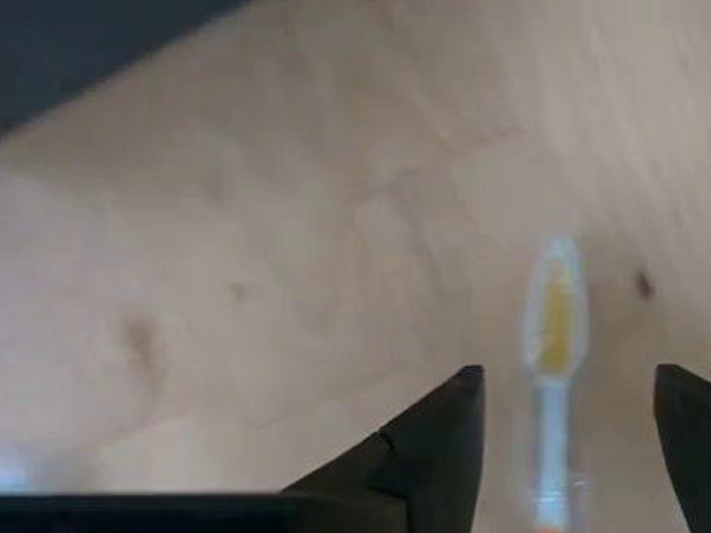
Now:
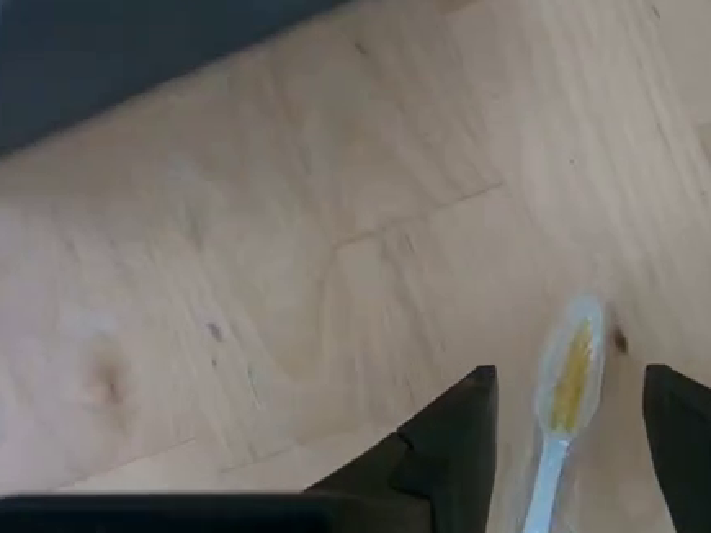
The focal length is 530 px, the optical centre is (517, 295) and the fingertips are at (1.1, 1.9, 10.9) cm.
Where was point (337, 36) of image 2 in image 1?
out of view
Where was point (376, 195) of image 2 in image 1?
[393, 148]
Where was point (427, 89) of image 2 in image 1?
[439, 35]
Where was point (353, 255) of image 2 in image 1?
[370, 211]
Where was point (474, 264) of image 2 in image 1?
[493, 212]
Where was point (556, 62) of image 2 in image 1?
out of view
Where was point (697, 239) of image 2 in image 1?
out of view
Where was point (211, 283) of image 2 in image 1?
[232, 245]
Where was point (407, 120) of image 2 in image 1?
[421, 69]
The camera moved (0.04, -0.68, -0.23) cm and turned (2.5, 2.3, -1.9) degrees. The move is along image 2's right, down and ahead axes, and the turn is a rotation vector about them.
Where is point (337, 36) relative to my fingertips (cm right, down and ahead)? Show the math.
Same point in image 1: out of view, so can't triangulate
Estimated depth: about 13.4 cm
Right of the camera = (x - centre x) * depth / focal length = (337 - 517) * 13.4 / 530 = -4.6 cm
Down from the camera = (y - centre y) * depth / focal length = (36 - 295) * 13.4 / 530 = -6.5 cm
From the fingertips = (right, down, depth) - fingertips = (-4.6, -6.5, 13.4) - (1.1, 1.9, 10.9) = (-5.7, -8.4, 2.5) cm
Is that point where the fingertips would close? no
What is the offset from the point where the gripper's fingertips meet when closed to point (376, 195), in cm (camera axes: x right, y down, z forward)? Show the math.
Same point in image 1: (393, 148)
Lens distortion: small
With the camera's turn undone = (393, 148) rotated by (-2.5, -2.3, 1.9) degrees = (376, 167)
Shift in y = 167 - 195 = -28 px
Pixels from centre = 167 - 295 = -128 px
Depth = (focal length * move down - pixels from centre * move ahead) / shift = (530 * (-0.68) - (-128) * (-0.23)) / (-28) = (-360.4 - 29.44) / (-28) = -389.84 / (-28) = 13.9 cm
Right of the camera = (x - centre x) * depth / focal length = (376 - 517) * 13.9 / 530 = -3.7 cm
Down from the camera = (y - centre y) * depth / focal length = (195 - 295) * 13.9 / 530 = -2.6 cm
From the fingertips = (right, down, depth) - fingertips = (-3.7, -2.6, 13.9) - (1.1, 1.9, 10.9) = (-4.8, -4.5, 3.0) cm
Is that point where the fingertips would close? no
